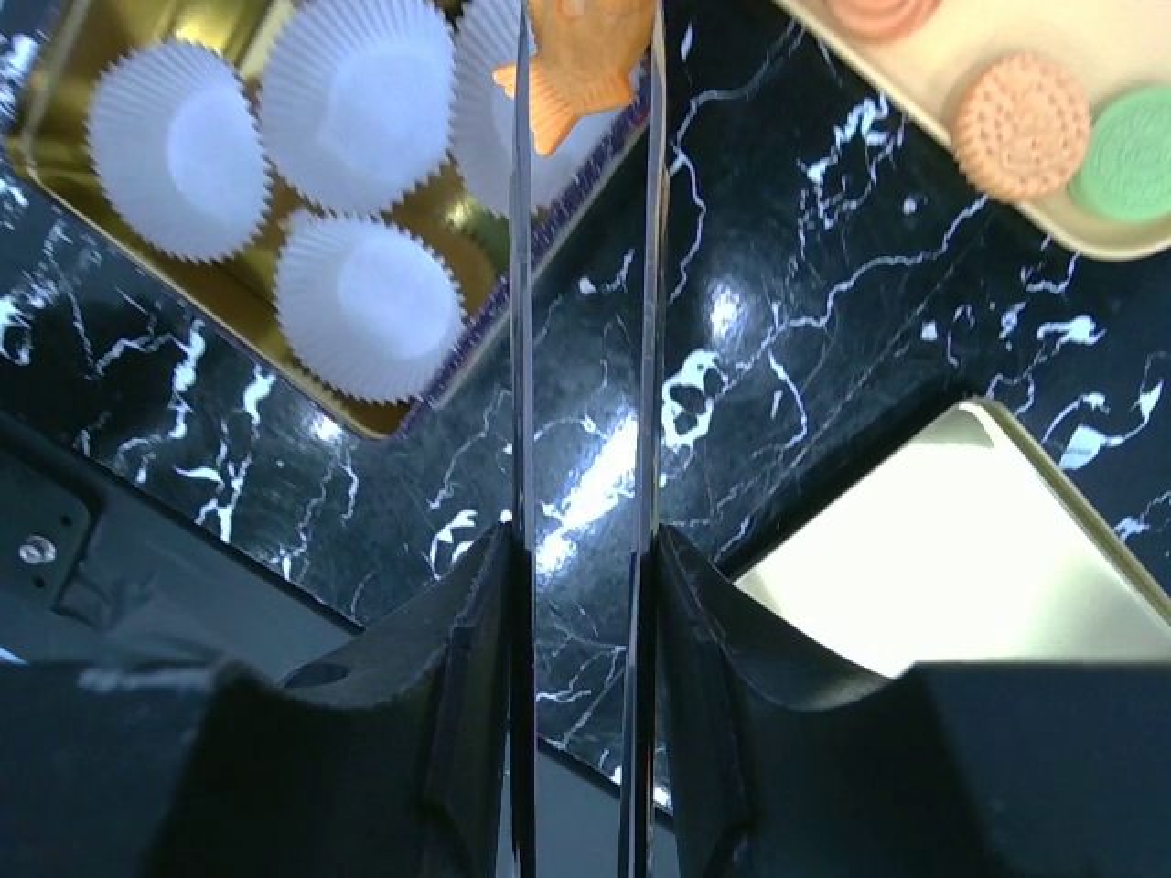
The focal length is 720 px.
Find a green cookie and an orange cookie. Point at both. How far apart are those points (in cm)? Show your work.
Green cookie: at (1120, 183), depth ~ 24.8 cm
Orange cookie: at (1021, 117), depth ~ 23.7 cm
Offset across the image ~ 4.5 cm
Depth offset = 24.8 - 23.7 = 1.1 cm
Distance = sqrt(offset across the image**2 + depth offset**2) = sqrt(4.5**2 + 1.1**2) = 4.6 cm
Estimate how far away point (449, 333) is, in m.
0.262
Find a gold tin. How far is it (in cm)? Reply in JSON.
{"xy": [96, 32], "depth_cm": 24.9}
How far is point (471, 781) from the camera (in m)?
0.076
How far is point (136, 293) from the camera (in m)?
0.310
